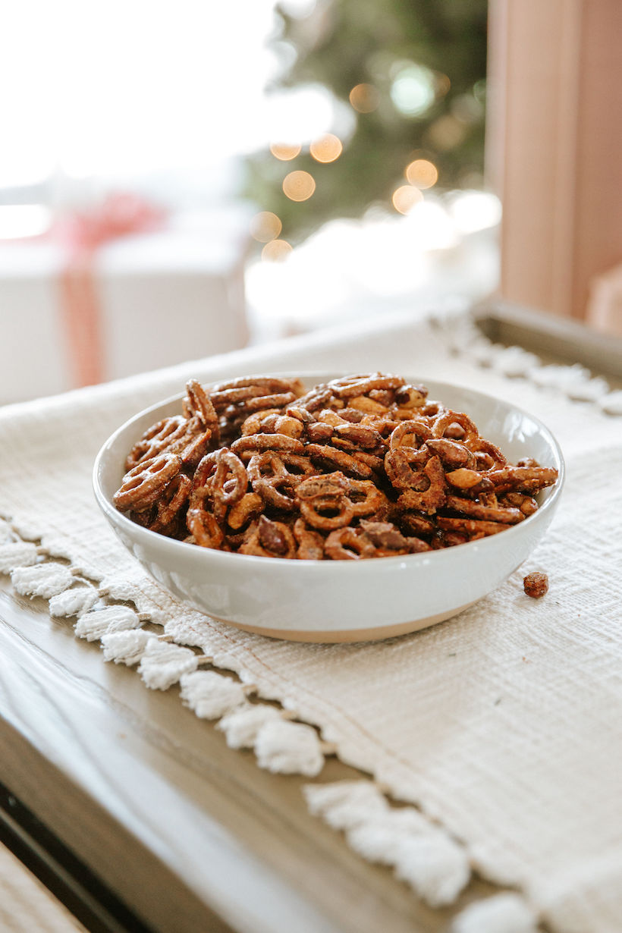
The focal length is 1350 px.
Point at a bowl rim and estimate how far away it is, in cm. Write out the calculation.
Position in the image: (320, 565)
Edges: (100, 506), (562, 487)
Size in pixels = √((562 − 100)² + (506 − 487)²) = 462 px
True size ≈ 19.8 cm
Depth = focal length × true size / size in pixels = 1350 × 19.8 / 462 = 57.9 cm
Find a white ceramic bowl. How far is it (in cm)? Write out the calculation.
Position in the image: (340, 583)
Edges: (146, 568), (548, 523)
Size in pixels = √((548 − 146)² + (568 − 523)²) = 405 px
True size ≈ 17.4 cm
Depth = focal length × true size / size in pixels = 1350 × 17.4 / 405 = 58.0 cm
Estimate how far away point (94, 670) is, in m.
0.599
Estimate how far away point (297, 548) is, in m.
0.587
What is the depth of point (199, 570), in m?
0.574
